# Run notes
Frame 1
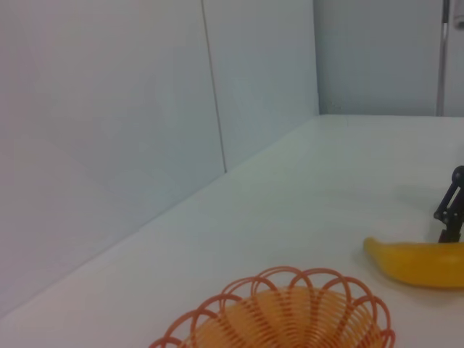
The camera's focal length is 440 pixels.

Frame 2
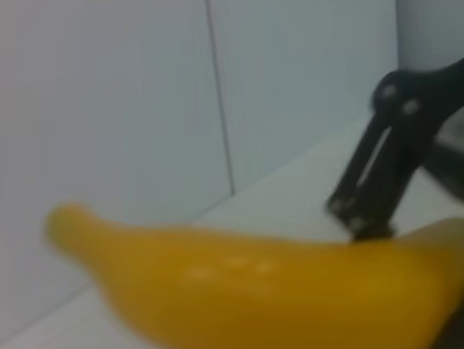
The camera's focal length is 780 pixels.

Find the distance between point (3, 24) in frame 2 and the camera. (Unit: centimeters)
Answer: 47.7 centimetres.
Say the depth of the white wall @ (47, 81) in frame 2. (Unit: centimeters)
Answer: 50.8 centimetres.
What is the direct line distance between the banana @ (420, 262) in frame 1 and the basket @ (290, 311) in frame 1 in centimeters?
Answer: 12.8 centimetres.
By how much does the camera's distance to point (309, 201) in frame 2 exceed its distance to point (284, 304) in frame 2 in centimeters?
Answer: 45.3 centimetres.
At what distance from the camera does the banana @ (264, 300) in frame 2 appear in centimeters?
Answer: 21.2 centimetres.
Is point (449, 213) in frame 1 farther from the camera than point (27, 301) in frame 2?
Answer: No.
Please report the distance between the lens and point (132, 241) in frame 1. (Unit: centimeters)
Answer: 53.3 centimetres.
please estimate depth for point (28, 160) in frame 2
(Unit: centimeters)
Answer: 50.4 centimetres.
